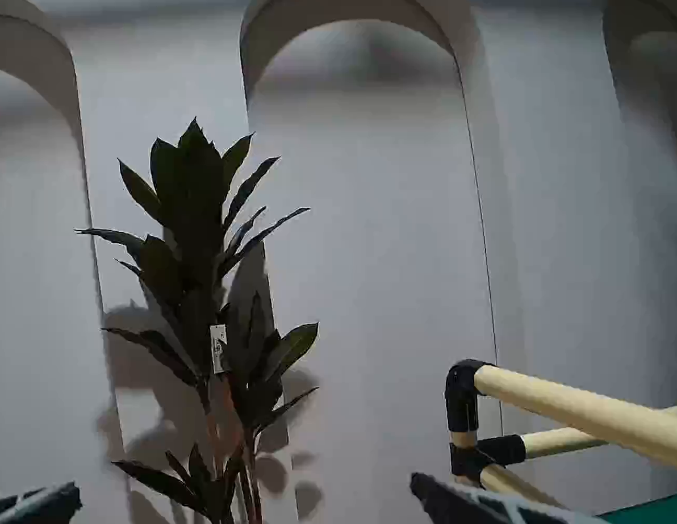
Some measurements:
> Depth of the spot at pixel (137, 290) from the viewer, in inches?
61in.
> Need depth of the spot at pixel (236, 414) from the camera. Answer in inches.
57in.
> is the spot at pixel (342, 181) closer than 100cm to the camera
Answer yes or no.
No.
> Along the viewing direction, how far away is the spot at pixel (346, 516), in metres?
1.80m.
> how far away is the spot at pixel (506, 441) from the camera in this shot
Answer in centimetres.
57cm.
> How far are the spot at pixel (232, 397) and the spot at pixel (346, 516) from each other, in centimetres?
75cm.
